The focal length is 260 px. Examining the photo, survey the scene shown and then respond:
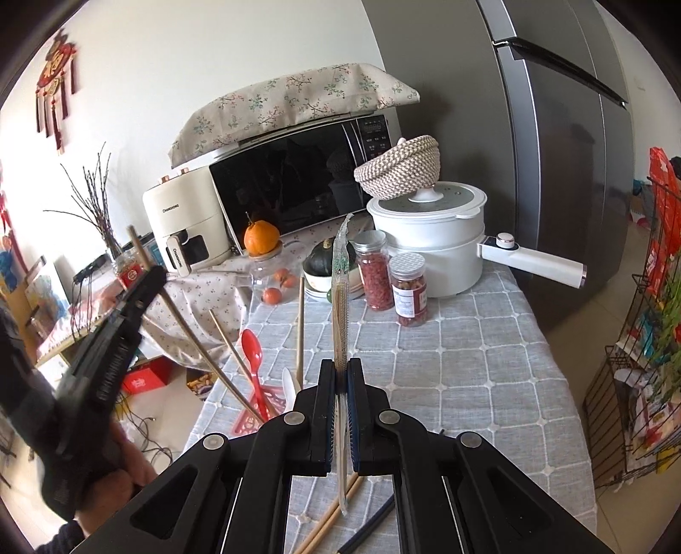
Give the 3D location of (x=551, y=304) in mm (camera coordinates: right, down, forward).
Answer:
(599, 13, 576)

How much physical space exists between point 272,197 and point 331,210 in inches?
6.05

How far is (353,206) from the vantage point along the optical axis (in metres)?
0.647

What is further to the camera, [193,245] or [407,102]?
[193,245]

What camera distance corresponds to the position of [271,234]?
20.96 inches

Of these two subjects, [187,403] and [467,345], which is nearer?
[467,345]

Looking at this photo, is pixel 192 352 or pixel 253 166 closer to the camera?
pixel 253 166

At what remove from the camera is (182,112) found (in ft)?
1.976

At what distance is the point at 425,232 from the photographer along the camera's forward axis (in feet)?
1.302

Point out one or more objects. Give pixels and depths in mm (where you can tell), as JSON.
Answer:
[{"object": "grey checked tablecloth", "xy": [460, 367], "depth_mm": 355}, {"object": "microwave", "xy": [298, 183], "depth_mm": 579}, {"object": "white pot", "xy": [430, 247], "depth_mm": 411}, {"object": "fridge", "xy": [553, 128]}, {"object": "bowl", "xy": [319, 283], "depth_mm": 515}, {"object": "black chopstick", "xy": [370, 526]}]

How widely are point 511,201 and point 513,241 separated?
0.177 m

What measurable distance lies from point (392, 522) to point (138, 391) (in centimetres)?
120.2

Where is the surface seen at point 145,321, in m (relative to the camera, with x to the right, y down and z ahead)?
(-0.604, 0.067, 0.637)

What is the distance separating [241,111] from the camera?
1.421 feet

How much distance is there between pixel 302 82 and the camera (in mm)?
426

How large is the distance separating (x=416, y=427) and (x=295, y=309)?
51.7 centimetres

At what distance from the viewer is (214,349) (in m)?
0.727

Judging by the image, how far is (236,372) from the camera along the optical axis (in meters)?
0.453
